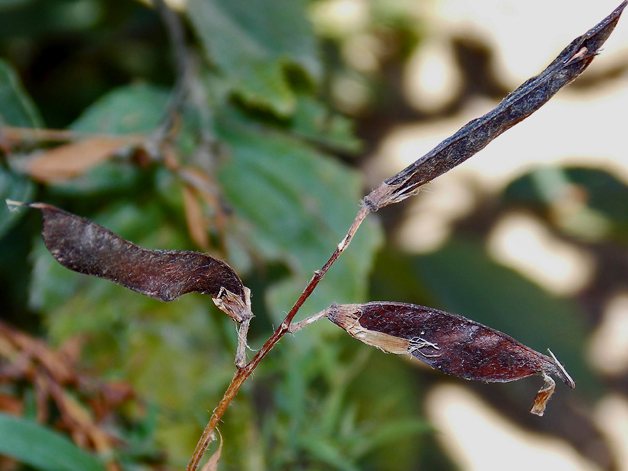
Tell me how long the brown seed pod located at (449, 343) is, end to end. Give it in inches.
approximately 1.1 in
How far does the camera sit from the brown seed pod located at (449, 343) (inches)?
approximately 3.6 in
